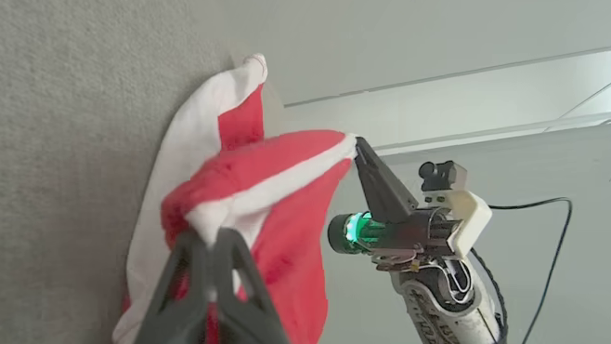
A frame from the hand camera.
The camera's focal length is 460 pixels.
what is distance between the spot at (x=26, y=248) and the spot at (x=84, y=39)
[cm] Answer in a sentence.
The distance from the spot at (x=26, y=248) to the spot at (x=84, y=39) is 9.1 centimeters.
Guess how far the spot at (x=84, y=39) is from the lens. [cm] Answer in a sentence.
In this image, the depth of the spot at (x=84, y=39) is roughly 17.1 centimeters.
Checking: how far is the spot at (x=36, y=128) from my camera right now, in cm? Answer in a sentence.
The spot at (x=36, y=128) has a depth from the camera of 13.2 centimeters.
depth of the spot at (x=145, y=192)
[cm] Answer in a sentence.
The camera sees the spot at (x=145, y=192) at a depth of 20.5 centimeters.
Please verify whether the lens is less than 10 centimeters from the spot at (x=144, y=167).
no
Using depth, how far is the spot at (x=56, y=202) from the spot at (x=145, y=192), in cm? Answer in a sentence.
From the spot at (x=56, y=202) to the spot at (x=145, y=192) it is 6.9 centimeters.
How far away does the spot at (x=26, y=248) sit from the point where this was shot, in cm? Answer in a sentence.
The spot at (x=26, y=248) is at a depth of 11.9 centimeters.
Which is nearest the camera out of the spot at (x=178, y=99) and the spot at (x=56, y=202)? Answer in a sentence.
Between the spot at (x=178, y=99) and the spot at (x=56, y=202), the one more in the foreground is the spot at (x=56, y=202).
